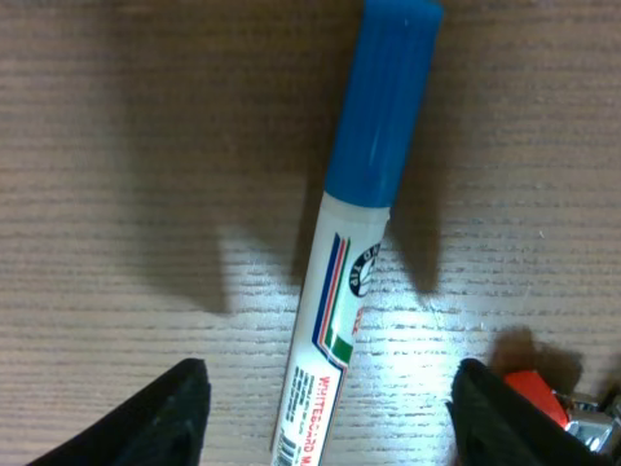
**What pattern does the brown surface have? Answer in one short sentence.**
It has a wood-grain pattern of fine horizontal streaks.

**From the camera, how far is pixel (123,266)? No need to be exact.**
11 centimetres

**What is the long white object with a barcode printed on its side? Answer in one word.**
Marker

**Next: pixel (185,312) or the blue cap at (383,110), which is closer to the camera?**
The blue cap at (383,110)

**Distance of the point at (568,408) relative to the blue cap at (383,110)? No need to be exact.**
9 centimetres

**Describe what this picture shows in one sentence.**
A whiteboard marker with a blue cap lies on a brown wood-grain surface between two dark gripper fingers, with a red and metallic object partly visible at the lower right.

